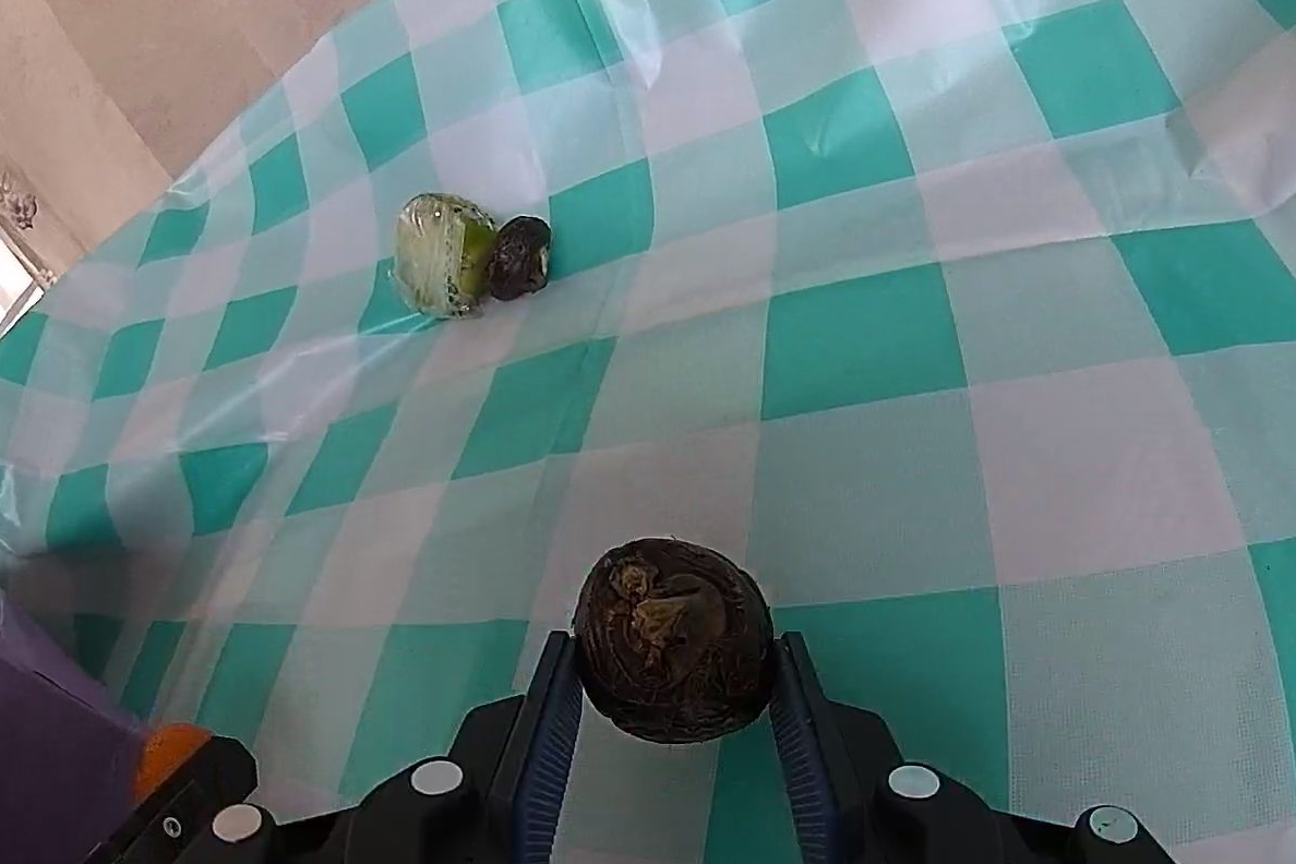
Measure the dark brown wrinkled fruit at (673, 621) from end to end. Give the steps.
Real size ≈ 3.6 cm
Edges: (673, 540), (673, 742)
Size in the image = 742 - 540 = 202 px
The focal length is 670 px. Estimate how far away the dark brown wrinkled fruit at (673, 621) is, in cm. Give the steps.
Distance from the camera = focal length * real size / size in the image = 670 * 3.6 / 202 = 11.9 cm
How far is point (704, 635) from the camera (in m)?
0.111
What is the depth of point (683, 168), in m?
0.275
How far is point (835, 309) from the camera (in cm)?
19.5
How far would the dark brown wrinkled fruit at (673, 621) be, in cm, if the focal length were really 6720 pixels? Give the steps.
Distance from the camera = focal length * real size / size in the image = 6720 * 3.6 / 202 = 119.8 cm
